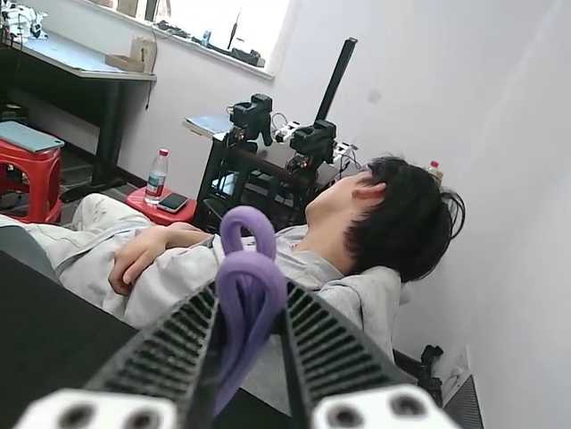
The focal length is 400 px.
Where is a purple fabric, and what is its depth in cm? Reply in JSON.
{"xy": [251, 281], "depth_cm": 11.8}
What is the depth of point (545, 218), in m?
1.25
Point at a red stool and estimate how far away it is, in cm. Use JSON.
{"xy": [185, 214], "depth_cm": 157.6}
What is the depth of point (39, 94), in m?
2.54
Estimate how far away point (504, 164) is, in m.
1.64
